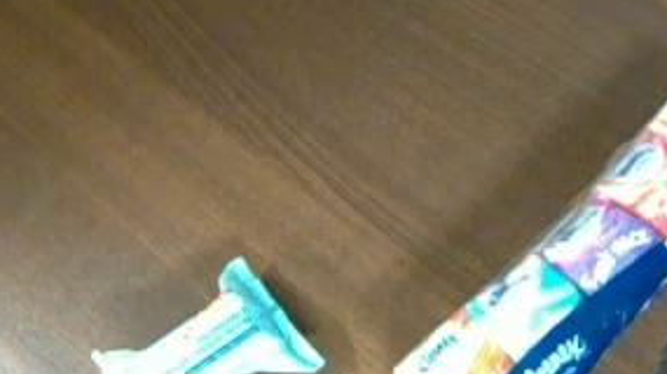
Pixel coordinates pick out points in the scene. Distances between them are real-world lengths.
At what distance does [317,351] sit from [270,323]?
0.04m

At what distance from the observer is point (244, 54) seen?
57.0 centimetres

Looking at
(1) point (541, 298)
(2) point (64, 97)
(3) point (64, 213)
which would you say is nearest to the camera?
(1) point (541, 298)

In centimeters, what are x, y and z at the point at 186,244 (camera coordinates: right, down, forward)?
(-10.1, 3.8, 51.6)

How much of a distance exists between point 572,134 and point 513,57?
2.78 inches

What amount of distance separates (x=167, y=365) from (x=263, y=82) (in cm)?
22.1

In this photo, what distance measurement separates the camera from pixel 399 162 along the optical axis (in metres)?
0.53

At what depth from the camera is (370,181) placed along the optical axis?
0.53m

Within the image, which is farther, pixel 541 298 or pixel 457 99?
pixel 457 99

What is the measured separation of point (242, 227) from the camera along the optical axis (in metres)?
0.52

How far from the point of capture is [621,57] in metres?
0.55

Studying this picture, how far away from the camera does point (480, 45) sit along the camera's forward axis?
1.843ft

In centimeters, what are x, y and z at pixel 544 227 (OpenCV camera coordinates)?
(13.5, 2.5, 50.8)

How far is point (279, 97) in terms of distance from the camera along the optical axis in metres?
0.56

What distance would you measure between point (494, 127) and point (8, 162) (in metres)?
0.35

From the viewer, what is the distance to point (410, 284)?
499 mm

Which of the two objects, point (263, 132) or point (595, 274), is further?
point (263, 132)

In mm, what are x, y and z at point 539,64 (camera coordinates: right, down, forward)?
(147, -89, 553)

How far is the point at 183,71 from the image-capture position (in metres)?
0.57

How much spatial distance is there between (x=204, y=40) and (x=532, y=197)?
26.6 cm

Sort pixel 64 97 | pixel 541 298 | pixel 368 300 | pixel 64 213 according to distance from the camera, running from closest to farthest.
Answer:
1. pixel 541 298
2. pixel 368 300
3. pixel 64 213
4. pixel 64 97

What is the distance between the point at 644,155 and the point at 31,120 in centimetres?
42.4

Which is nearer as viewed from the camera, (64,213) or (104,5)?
(64,213)
